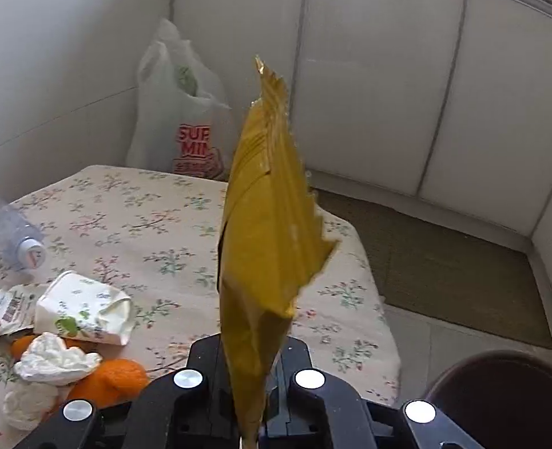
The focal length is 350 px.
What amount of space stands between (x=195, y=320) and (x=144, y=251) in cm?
12.1

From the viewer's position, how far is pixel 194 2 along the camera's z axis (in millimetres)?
845

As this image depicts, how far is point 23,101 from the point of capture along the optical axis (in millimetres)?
544

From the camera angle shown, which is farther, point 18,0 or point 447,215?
point 447,215

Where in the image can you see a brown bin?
(537,422)

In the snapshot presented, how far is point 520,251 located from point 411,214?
0.40 metres

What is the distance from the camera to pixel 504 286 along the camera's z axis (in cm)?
80.9

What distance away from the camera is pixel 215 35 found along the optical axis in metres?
0.88

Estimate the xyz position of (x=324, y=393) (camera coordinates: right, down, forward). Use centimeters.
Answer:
(1.2, 3.9, 7.5)

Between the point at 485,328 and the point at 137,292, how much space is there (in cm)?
73.8

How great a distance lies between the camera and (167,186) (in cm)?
52.3

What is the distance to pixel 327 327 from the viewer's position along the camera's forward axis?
34.0cm

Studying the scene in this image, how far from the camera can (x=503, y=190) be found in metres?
0.85

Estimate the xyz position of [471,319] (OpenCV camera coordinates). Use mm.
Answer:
(456, 217, 707)

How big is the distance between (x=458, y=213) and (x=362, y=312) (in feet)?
2.45

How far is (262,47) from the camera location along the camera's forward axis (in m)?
0.87

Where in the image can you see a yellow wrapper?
(263,251)

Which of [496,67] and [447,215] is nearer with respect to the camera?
[496,67]

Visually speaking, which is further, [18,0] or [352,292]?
[18,0]
